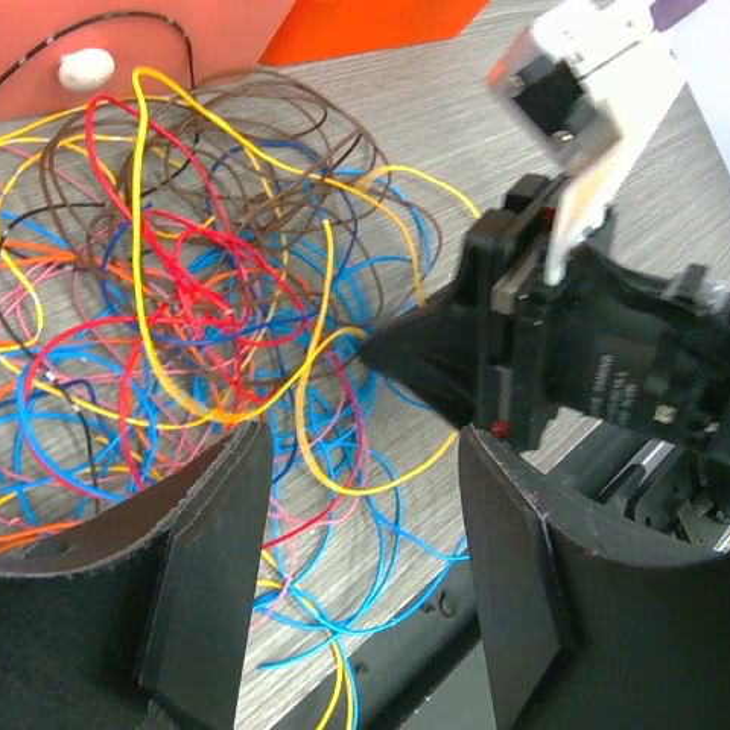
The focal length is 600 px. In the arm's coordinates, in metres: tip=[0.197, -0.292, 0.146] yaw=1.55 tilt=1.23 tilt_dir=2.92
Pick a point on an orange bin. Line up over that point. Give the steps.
Orange bin: pixel (320, 29)
Where the gripper would land: (212, 487)
Error right in the image ≈ 0.025 m
Error up in the image ≈ 0.230 m
Image right, in the arm's axes = (cos(yaw), sin(yaw)) = (cos(1.55), sin(1.55)) = (0.021, 1.000)
Image up, in the arm's axes = (-sin(yaw), cos(yaw)) = (-1.000, 0.021)
Move = error right × image right + error up × image up = 0.025 × (0.021, 1.000) + 0.230 × (-1.000, 0.021) = (-0.229, 0.030) m
New position = tip + move = (0.197, -0.292) + (-0.229, 0.030) = (-0.032, -0.262) m
Length of the move = √((-0.229)² + 0.030²) = 0.231 m
Lined up to begin with (within 0.02 m)? 0.231 ≥ 0.02, so no
